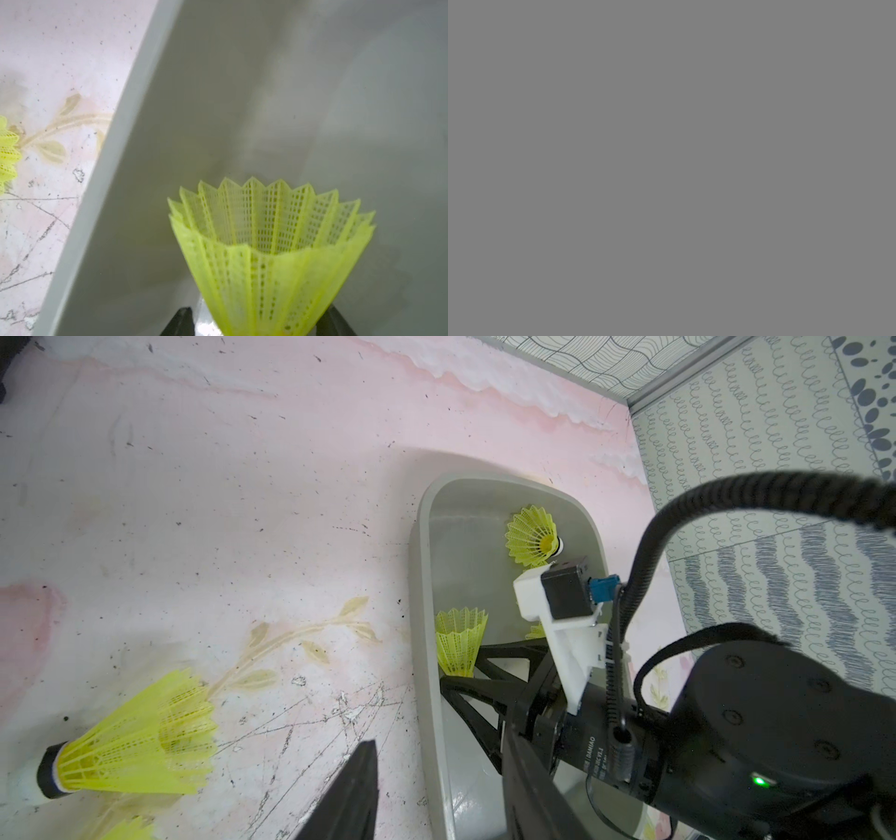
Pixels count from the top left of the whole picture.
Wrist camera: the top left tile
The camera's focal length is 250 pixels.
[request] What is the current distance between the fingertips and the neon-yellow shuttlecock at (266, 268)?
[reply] 0.04 metres
